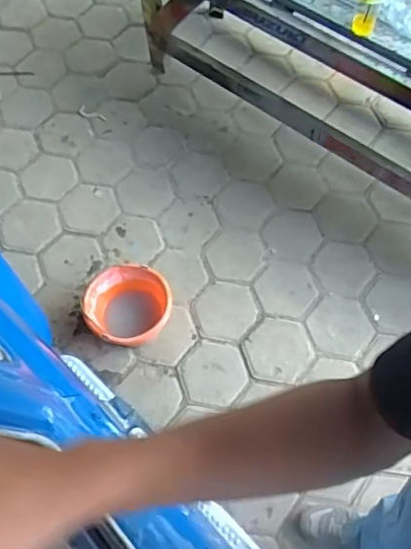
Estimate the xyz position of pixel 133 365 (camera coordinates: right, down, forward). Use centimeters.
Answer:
(-21.0, 26.6, 162.0)

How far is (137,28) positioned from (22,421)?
6.458ft

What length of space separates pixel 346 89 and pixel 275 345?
3.156 ft

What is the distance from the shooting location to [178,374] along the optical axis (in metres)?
1.598

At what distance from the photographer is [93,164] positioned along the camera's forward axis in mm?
1939

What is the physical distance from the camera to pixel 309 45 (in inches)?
60.06

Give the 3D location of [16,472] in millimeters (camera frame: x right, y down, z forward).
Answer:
(-97, 101, 284)

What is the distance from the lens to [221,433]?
339 millimetres

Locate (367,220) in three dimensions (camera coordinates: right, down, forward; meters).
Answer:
(0.529, -0.177, 1.782)

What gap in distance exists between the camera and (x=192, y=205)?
6.146 feet

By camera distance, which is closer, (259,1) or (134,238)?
(259,1)

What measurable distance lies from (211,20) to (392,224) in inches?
41.89

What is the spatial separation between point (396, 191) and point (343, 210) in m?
0.189

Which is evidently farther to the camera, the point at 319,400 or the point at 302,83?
the point at 302,83

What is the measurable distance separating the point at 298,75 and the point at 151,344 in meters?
1.139

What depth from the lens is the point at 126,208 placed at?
6.139 ft

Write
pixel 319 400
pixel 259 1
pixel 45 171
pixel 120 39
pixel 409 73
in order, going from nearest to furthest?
pixel 319 400
pixel 409 73
pixel 259 1
pixel 45 171
pixel 120 39

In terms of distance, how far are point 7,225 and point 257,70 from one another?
1074mm

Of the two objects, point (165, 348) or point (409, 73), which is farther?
point (165, 348)

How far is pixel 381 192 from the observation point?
179.0 centimetres

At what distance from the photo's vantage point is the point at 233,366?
160.8 cm

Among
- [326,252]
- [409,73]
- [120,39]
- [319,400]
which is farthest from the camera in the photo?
[120,39]

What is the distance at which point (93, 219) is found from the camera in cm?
184.8
